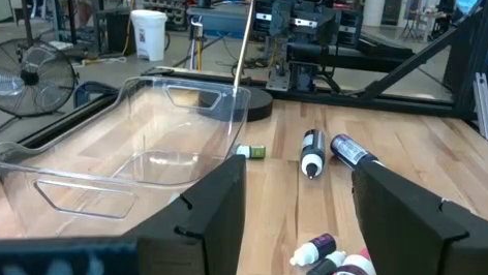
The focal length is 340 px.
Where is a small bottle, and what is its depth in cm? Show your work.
Pixel: (318, 247)
Edge pixels: (291, 262), (334, 239)
Span in the image = √((334 - 291)² + (262 - 239)²) = 49 px
Actual span ≈ 4.7 cm
Depth = focal length × actual span / span in the image = 340 × 4.7 / 49 = 32.6 cm
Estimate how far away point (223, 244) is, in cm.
7.4
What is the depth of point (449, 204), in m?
0.074
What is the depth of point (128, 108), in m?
0.466
